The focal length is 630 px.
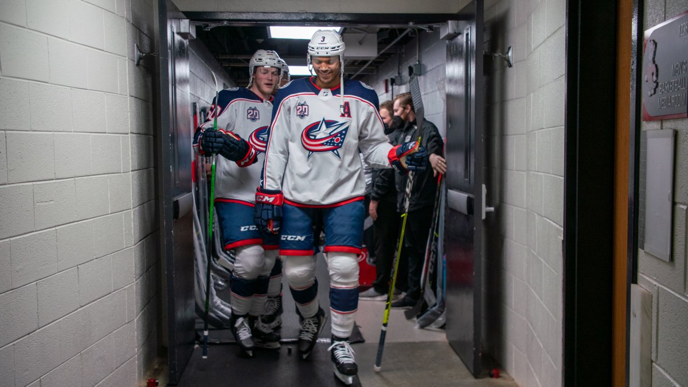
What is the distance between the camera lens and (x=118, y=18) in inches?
108

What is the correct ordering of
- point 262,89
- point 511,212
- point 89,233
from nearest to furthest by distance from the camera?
point 89,233 → point 511,212 → point 262,89

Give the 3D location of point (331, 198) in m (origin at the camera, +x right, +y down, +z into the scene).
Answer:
(-0.06, 0.03, 3.14)

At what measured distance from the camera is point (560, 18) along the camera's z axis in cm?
219

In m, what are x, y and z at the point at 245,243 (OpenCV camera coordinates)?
(-0.54, 0.28, 3.45)

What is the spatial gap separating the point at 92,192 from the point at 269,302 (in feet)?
5.20

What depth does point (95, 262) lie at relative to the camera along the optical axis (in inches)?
98.0

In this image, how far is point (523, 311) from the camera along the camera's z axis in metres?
2.84

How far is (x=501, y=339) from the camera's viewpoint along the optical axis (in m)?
3.22

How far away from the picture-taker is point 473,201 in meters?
3.02

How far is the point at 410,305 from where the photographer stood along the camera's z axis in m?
4.48

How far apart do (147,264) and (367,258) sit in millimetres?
2347

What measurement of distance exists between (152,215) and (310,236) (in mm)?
843

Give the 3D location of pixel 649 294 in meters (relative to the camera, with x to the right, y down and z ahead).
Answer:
(0.71, 0.24, 1.47)

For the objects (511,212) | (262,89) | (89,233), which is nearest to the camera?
(89,233)

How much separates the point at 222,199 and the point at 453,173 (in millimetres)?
1312

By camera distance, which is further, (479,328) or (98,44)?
(479,328)

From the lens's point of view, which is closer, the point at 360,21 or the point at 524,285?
the point at 524,285

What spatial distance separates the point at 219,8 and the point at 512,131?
173cm

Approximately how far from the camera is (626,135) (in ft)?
6.30

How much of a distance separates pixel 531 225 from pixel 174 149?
5.55 feet

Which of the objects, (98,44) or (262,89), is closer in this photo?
(98,44)

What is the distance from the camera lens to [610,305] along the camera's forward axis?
204cm
